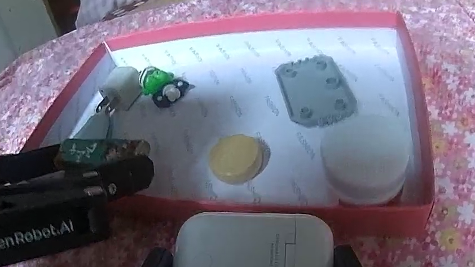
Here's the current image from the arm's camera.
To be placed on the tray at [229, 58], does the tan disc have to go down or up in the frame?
Up
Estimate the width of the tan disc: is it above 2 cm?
Yes
